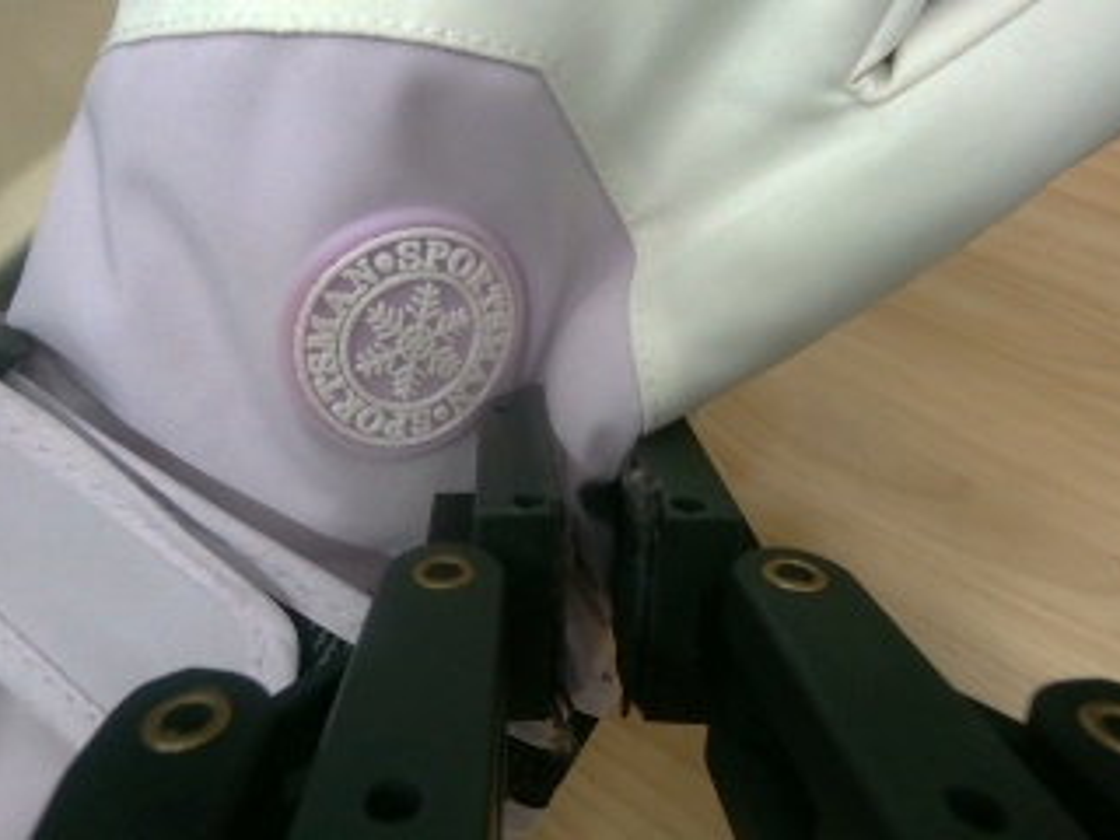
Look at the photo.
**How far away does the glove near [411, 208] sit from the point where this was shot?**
0.082 metres

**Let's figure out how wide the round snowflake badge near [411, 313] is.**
0.026 metres

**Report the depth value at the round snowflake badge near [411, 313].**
0.088 metres

